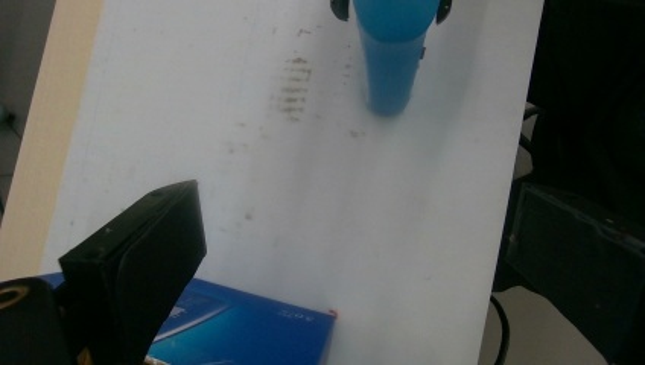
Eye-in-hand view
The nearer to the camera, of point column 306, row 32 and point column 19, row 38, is point column 306, row 32.
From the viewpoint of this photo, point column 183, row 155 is 37.7 cm away.
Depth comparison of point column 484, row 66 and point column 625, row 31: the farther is point column 625, row 31.
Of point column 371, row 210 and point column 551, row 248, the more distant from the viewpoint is point column 371, row 210.
